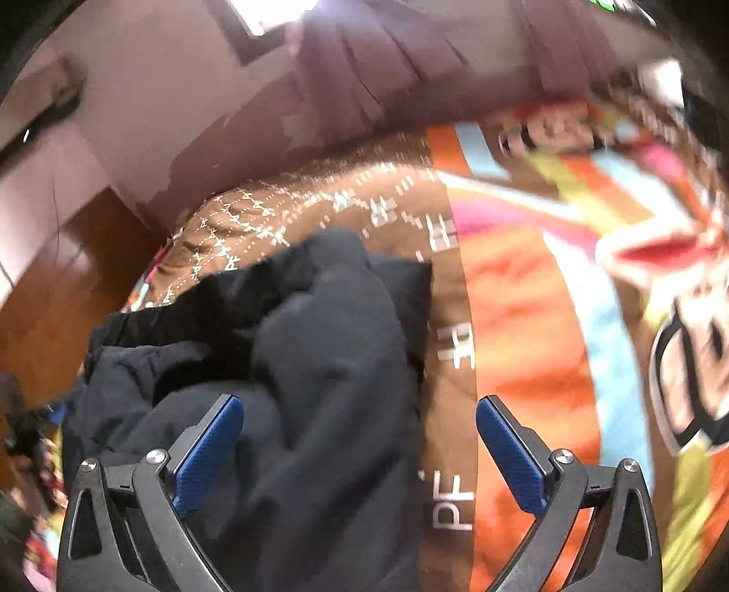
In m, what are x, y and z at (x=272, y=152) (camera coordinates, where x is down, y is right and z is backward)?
(-0.579, -0.308, -0.829)

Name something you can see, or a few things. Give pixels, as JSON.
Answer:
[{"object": "brown wooden panel", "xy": [59, 291]}]

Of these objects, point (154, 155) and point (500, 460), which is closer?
point (500, 460)

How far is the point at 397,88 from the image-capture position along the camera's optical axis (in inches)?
22.37

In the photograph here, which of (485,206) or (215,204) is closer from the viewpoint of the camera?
(485,206)

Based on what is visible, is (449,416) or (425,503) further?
(449,416)

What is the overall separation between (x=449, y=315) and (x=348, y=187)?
8.54 inches

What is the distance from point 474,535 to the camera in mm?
96

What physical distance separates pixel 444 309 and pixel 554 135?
598 millimetres

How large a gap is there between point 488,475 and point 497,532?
0.106 ft

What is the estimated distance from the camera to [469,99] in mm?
590

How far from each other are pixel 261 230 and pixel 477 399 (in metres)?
0.42

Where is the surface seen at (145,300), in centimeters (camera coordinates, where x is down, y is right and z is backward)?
(-4.9, -62.0, -63.2)

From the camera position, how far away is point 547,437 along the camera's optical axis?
10.9 centimetres

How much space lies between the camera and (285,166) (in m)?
0.87

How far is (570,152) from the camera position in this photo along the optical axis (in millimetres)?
387

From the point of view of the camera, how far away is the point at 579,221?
25.3cm

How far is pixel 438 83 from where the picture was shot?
22.18 inches
